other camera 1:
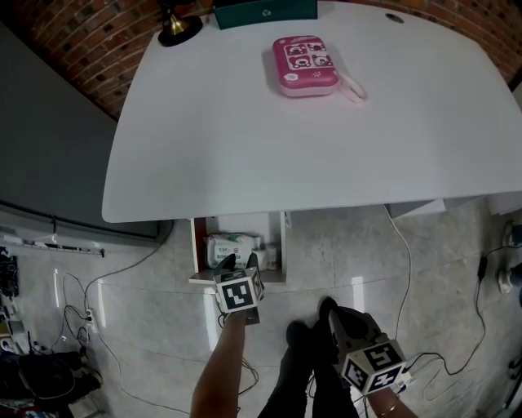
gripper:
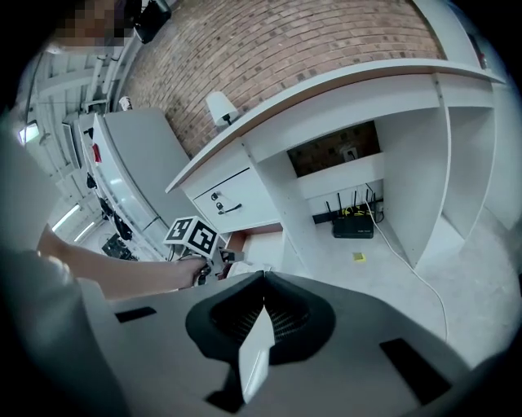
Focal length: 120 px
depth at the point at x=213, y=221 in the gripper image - 51.9 cm
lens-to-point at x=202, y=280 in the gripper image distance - 20.8 cm
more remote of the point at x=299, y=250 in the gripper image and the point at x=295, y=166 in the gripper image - the point at x=295, y=166 in the gripper image
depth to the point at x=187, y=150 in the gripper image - 101.4 cm
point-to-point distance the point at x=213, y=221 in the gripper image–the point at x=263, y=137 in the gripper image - 40.4 cm
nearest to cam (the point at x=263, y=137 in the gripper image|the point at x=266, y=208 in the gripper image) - the point at x=263, y=137 in the gripper image
